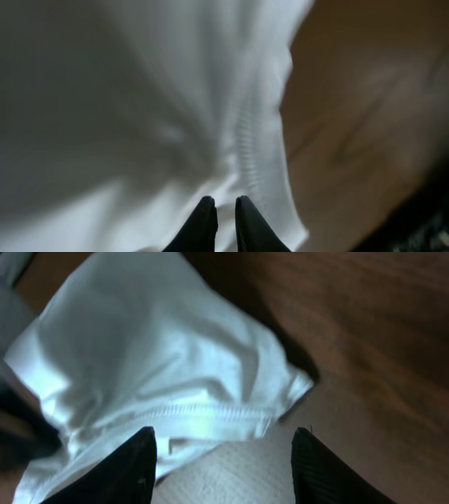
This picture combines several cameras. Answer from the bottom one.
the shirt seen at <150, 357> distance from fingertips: 0.14 meters.
